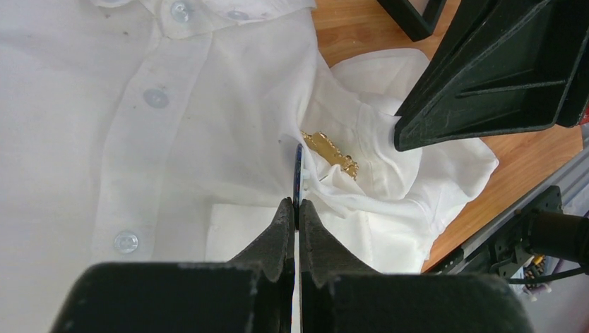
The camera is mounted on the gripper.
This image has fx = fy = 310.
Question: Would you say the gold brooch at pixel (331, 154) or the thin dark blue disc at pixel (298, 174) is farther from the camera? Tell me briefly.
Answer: The gold brooch, by depth.

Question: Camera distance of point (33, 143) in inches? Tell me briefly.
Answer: The depth is 6.0 inches.

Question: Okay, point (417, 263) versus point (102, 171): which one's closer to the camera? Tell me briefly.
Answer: Point (102, 171) is closest.

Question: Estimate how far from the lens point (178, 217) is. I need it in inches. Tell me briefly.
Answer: Looks like 7.0 inches.

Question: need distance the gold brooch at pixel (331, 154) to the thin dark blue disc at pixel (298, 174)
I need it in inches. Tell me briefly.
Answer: Straight line: 1.3 inches.

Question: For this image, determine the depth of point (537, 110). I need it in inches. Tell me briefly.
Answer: Looks like 5.9 inches.

